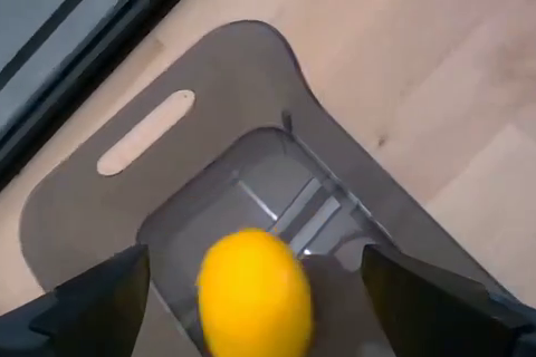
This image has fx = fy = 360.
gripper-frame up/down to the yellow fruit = down 0.025 m
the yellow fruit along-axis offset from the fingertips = 0.026 m
